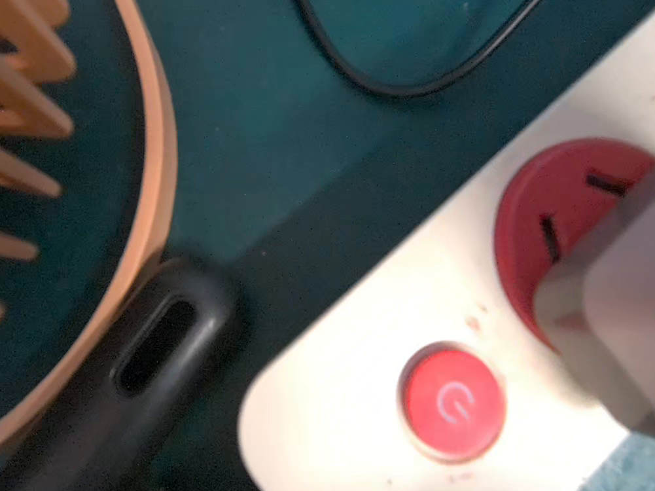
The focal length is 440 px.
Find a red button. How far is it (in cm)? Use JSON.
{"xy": [454, 399], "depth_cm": 6.9}
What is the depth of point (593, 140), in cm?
7.6
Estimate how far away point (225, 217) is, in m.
0.104
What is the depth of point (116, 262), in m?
0.101
